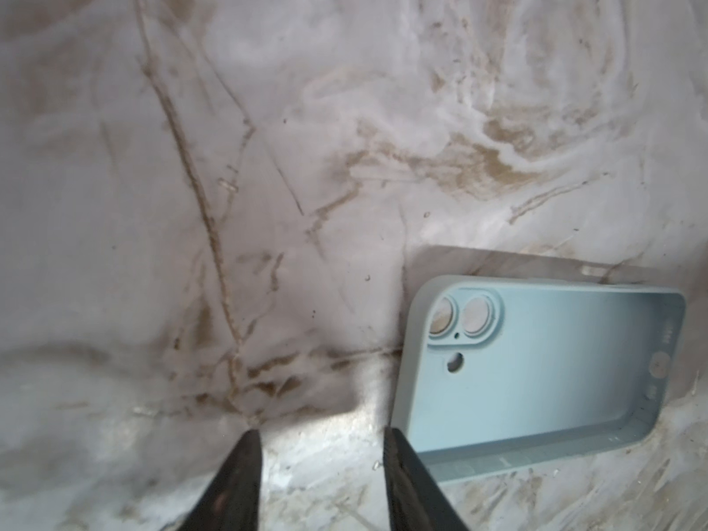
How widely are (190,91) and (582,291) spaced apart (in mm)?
163

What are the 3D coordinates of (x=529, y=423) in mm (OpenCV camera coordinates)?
(79, 68, 143)

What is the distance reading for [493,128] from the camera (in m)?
0.113

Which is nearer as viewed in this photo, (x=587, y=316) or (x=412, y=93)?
(x=412, y=93)

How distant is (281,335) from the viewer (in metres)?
0.092

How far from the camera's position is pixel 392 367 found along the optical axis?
0.110 meters

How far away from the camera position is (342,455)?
0.349 ft

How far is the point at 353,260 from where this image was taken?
9.8cm

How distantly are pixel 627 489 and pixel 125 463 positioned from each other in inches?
10.08

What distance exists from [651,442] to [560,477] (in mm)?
71

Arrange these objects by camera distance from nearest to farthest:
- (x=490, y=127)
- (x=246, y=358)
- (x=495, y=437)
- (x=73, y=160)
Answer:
(x=73, y=160) < (x=246, y=358) < (x=490, y=127) < (x=495, y=437)

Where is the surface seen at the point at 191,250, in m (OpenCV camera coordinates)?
(-0.046, -0.004, 0.079)

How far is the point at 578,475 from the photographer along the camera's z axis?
0.164 metres

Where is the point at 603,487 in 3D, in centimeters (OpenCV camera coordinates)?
(13.7, 11.5, 17.4)

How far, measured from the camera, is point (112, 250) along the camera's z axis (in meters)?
0.072

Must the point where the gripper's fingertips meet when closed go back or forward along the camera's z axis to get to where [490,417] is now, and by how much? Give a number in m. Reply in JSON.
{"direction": "forward", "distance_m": 0.041}

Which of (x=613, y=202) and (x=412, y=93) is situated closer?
(x=412, y=93)

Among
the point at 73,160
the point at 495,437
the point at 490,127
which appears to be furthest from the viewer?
the point at 495,437

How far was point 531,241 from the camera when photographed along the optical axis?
12.7 centimetres

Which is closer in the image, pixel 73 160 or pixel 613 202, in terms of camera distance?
pixel 73 160

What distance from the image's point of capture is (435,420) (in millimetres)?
121

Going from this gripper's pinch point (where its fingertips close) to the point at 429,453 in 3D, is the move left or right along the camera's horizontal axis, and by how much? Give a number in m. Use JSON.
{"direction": "right", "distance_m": 0.040}

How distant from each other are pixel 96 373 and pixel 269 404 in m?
0.049

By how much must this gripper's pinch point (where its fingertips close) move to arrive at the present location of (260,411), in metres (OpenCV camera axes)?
(-0.020, -0.011, 0.001)

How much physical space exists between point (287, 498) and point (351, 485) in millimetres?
24

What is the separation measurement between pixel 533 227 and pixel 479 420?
0.077 m

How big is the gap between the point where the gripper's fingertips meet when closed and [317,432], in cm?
1.0
